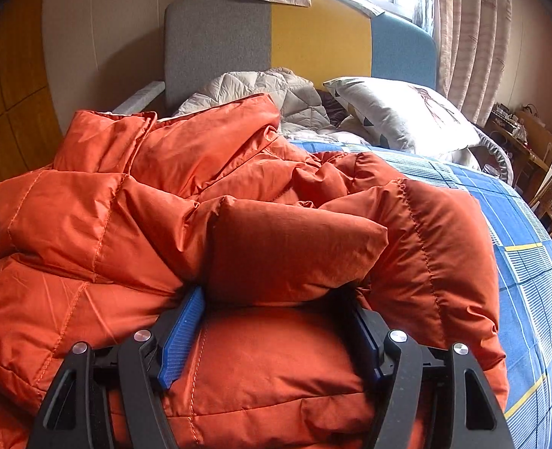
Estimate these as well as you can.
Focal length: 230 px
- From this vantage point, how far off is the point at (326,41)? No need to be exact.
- 25 in
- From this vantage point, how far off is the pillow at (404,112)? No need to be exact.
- 18 in
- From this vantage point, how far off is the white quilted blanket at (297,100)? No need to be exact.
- 25 in
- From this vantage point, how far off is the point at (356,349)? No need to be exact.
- 3 in
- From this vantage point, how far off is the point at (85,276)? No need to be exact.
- 4 in
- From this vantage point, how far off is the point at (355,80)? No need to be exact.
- 21 in
